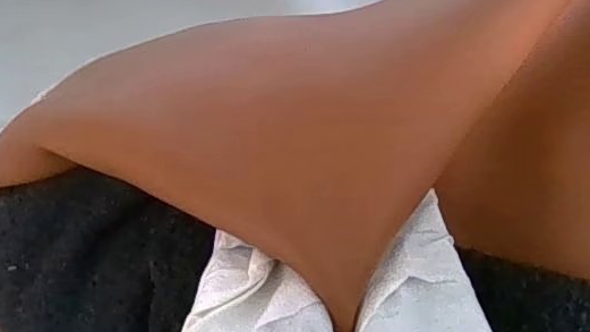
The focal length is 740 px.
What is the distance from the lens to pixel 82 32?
1.019 metres

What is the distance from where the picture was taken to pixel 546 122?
14.5 cm

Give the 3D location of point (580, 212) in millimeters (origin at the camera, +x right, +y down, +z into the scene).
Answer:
(54, 9, 144)

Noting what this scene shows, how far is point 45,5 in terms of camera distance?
1035 millimetres

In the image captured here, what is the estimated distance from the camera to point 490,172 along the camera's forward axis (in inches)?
5.93

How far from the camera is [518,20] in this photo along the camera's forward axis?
0.413 feet

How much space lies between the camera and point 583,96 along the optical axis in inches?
5.60

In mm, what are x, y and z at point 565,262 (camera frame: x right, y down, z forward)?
(52, 19, 146)

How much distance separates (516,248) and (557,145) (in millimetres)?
22

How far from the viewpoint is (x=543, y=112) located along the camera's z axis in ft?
0.476

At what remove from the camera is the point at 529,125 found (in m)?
0.146

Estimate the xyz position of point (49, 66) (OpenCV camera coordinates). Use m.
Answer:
(-0.333, -0.135, 0.975)

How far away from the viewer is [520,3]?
0.417 ft
